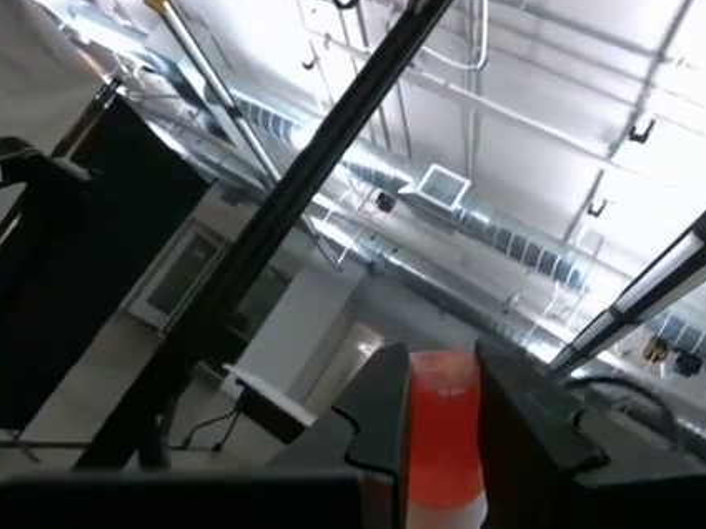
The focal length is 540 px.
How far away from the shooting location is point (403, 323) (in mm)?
5053

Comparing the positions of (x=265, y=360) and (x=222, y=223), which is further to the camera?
(x=265, y=360)

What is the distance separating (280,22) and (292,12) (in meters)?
0.180

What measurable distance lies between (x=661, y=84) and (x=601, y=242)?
142.5 cm

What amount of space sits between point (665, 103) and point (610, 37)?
41.7 cm

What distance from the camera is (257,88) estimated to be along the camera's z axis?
13.896 feet

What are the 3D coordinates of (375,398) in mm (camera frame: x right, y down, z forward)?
(3, 19, 77)

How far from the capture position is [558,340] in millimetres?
4379

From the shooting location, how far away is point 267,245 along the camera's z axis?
2.063 feet

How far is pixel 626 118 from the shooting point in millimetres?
2609

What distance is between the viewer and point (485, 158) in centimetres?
360.3

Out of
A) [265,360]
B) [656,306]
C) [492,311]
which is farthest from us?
[265,360]

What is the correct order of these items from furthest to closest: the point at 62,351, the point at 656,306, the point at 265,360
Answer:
the point at 265,360, the point at 62,351, the point at 656,306

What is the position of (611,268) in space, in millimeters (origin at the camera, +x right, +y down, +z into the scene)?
(1775, 29, 3562)

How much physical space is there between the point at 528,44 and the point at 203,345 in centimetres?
251.1

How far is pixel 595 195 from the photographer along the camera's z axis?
125.97 inches

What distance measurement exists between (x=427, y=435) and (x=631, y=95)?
283.7 cm

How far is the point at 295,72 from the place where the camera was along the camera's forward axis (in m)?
3.813

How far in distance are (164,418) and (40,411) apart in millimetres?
3318

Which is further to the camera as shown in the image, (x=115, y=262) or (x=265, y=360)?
(x=265, y=360)

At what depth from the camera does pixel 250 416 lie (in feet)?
16.893

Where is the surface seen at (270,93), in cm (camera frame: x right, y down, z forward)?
(-63.0, -131.8, 420.6)
